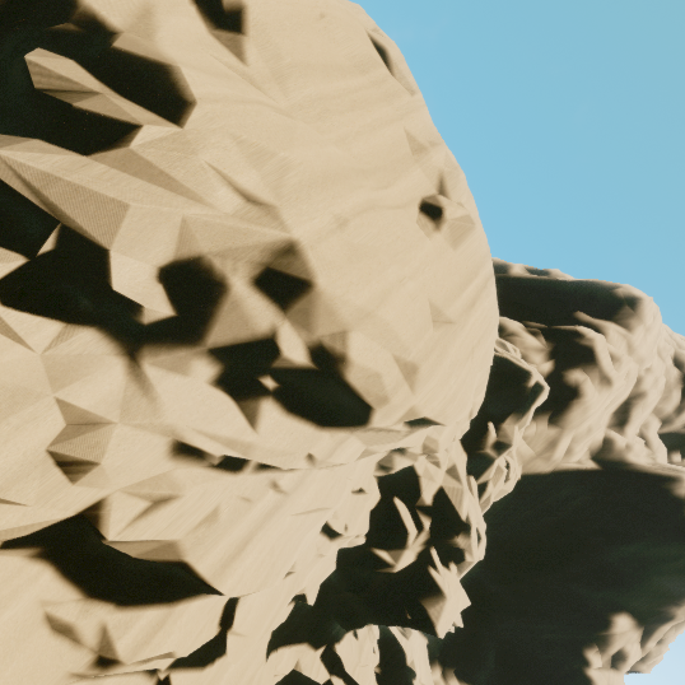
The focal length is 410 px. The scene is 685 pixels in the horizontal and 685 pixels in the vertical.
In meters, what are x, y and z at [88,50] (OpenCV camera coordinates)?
(-3.34, -3.85, 5.22)

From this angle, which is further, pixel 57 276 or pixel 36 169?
pixel 57 276

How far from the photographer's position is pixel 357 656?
18.1m

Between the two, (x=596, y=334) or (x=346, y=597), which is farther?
(x=596, y=334)

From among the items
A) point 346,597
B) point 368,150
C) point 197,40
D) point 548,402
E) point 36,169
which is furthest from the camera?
point 548,402

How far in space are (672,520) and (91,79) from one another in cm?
3284

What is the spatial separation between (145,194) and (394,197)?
17.0ft

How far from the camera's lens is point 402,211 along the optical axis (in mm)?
8503

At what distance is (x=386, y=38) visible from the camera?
10.2 metres

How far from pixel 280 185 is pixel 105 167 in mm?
2176

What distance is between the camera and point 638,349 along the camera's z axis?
79.8 feet

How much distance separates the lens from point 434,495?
14222mm

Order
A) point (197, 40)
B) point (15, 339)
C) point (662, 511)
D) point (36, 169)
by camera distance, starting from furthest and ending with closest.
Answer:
point (662, 511), point (197, 40), point (15, 339), point (36, 169)

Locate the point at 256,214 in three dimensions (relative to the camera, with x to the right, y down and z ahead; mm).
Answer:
(-1210, -1820, 5690)

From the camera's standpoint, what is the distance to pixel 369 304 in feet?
20.7

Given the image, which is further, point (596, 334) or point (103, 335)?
point (596, 334)

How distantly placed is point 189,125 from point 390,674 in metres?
24.8

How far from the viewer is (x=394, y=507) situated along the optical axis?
13622mm

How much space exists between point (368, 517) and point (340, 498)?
167 inches

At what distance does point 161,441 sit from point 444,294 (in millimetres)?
5924

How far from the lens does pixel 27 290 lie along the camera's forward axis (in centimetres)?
509

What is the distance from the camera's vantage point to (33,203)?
4.62 m

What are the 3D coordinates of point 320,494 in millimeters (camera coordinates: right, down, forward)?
(-444, 3081, 8528)
